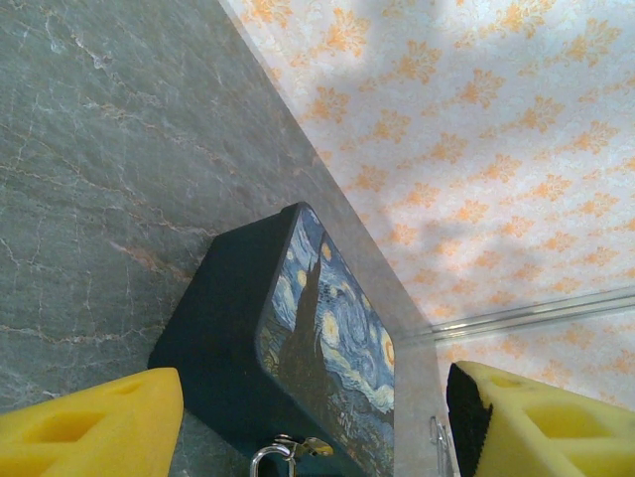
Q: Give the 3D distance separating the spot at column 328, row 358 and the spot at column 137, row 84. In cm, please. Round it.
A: 22
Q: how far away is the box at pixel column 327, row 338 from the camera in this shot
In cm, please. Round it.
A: 24
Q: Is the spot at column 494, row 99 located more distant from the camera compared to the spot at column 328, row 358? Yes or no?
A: yes
